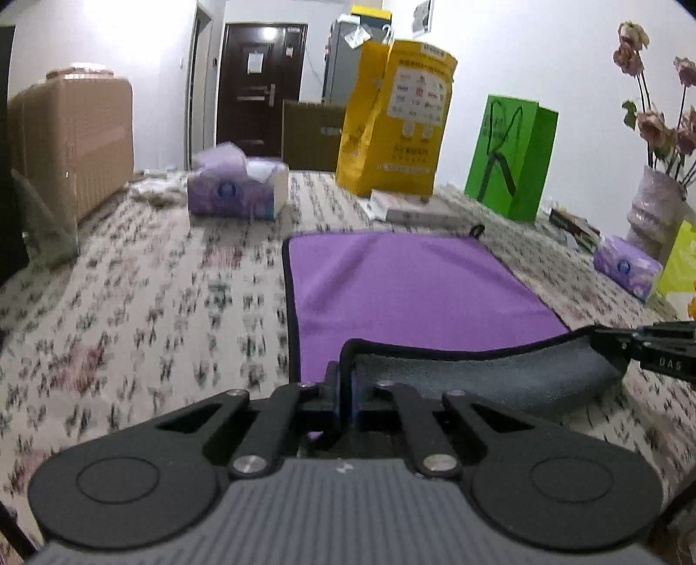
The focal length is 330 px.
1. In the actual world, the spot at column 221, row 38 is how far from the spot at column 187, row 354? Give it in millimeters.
About 4946 millimeters
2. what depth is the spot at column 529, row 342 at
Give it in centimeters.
About 26.2 centimeters
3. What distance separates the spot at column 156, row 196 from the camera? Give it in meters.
About 0.443 meters
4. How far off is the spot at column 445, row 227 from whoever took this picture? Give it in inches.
About 19.5 inches
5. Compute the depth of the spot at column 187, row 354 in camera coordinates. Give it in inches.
About 8.2 inches
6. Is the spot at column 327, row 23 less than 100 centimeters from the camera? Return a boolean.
False
